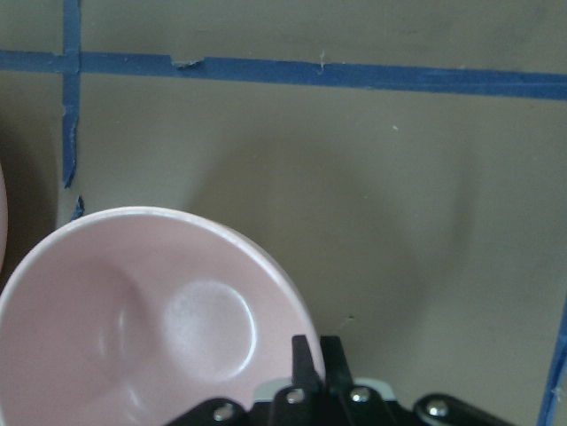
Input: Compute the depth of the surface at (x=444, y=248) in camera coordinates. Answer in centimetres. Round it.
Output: Estimated at 18 centimetres.
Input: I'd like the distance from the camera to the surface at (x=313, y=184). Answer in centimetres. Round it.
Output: 18 centimetres, roughly.
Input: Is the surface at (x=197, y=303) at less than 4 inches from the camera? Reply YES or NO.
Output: NO
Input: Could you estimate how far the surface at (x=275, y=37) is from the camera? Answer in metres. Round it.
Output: Estimated at 0.18 metres.
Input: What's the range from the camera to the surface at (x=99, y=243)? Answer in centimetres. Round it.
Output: It's about 16 centimetres away.
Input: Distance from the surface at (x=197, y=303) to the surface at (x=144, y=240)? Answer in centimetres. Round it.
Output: approx 5 centimetres
